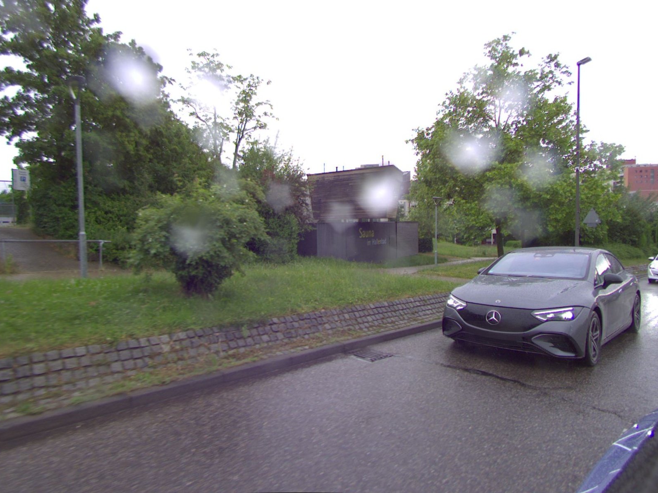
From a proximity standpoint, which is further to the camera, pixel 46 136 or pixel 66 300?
pixel 46 136

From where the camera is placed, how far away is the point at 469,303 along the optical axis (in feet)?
19.7

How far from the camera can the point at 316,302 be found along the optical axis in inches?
266

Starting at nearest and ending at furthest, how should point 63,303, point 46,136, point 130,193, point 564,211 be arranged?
point 63,303, point 46,136, point 130,193, point 564,211

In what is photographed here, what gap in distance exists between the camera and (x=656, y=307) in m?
10.7

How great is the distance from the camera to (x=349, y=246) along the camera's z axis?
30584 millimetres

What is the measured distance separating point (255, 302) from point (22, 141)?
12919 mm

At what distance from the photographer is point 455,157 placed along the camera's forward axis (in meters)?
29.7

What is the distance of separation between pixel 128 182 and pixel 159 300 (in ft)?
39.8

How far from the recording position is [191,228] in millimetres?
5358

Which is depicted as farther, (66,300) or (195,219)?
(195,219)

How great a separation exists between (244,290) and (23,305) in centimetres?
324

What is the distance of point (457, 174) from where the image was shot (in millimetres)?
29402

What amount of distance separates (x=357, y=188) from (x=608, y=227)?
1675 cm

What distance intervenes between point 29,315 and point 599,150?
29644mm

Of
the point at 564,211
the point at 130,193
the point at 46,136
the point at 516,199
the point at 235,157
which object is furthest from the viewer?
the point at 235,157

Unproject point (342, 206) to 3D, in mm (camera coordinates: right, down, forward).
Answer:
(1003, -2975, 31693)

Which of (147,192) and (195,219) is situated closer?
(195,219)

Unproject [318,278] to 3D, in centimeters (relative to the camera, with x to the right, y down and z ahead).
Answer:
(-23, 67, 879)

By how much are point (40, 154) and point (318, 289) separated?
1242cm

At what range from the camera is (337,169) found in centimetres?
3208

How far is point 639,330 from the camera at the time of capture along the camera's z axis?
7.74 m

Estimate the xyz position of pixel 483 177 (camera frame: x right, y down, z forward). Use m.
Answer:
(10.85, -4.67, 29.63)
